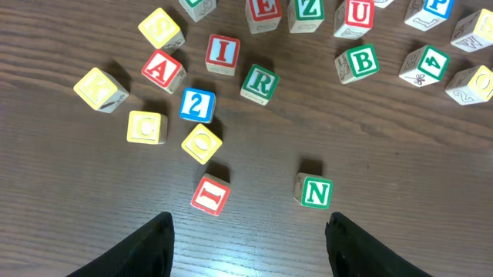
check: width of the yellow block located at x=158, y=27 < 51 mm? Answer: Yes
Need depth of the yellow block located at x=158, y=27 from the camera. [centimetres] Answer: 24.0 cm
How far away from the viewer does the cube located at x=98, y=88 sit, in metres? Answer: 0.235 m
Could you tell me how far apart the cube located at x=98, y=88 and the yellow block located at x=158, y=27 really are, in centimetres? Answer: 8.2 cm
